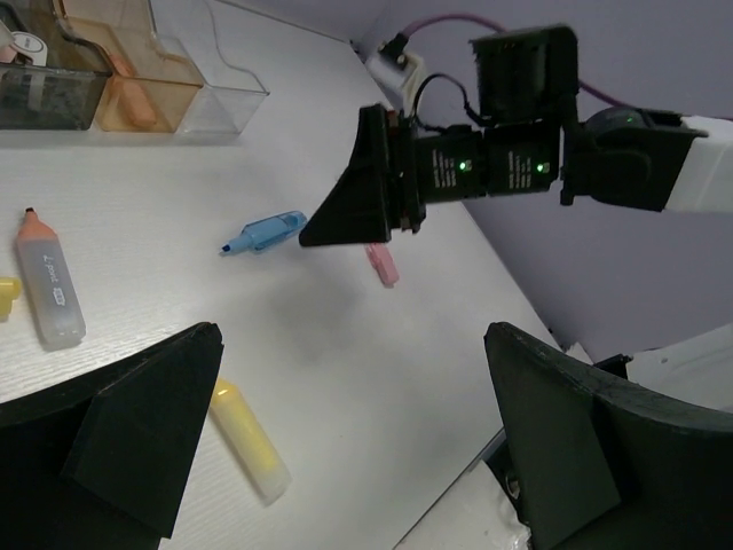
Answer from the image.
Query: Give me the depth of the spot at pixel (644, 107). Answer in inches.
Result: 25.7 in
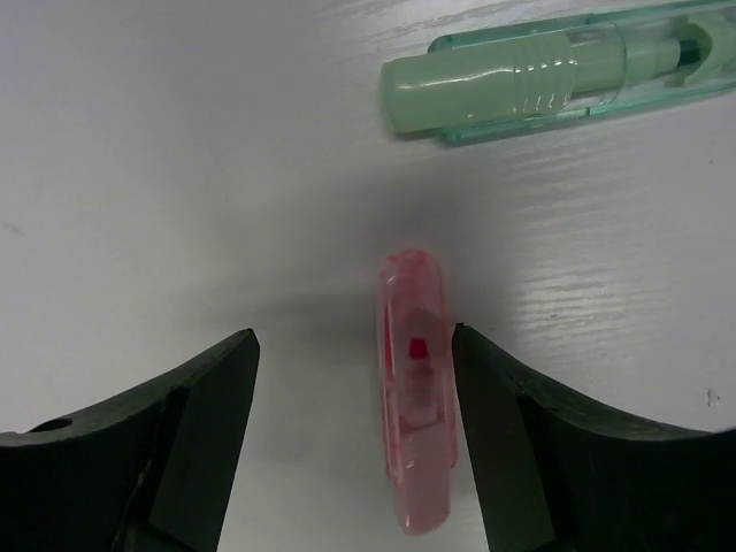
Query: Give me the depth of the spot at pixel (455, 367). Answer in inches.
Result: 5.6 in
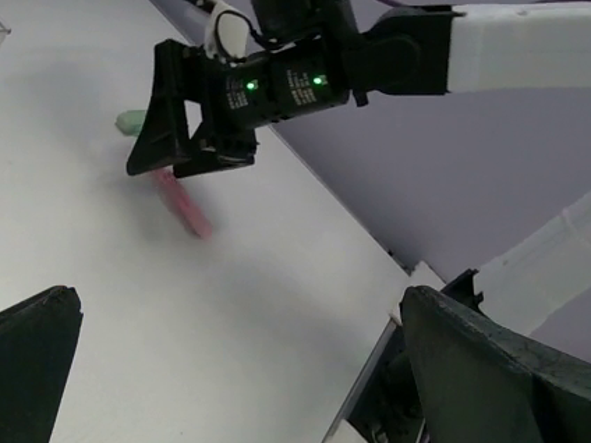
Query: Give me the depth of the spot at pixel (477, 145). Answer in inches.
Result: 30.4 in
